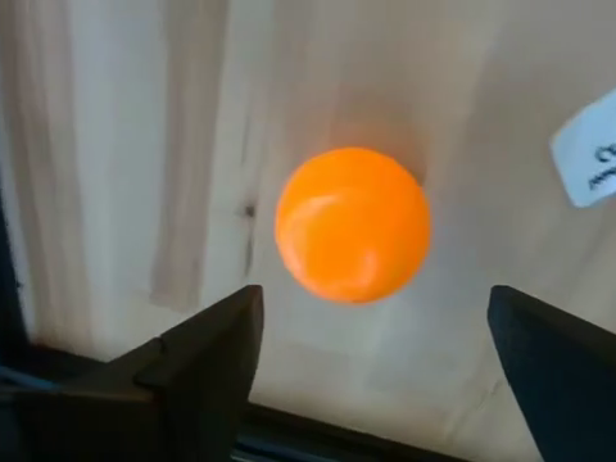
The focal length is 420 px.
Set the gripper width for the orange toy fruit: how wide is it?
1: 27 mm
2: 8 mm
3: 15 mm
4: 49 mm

4: 49 mm

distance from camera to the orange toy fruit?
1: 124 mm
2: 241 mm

1: 124 mm

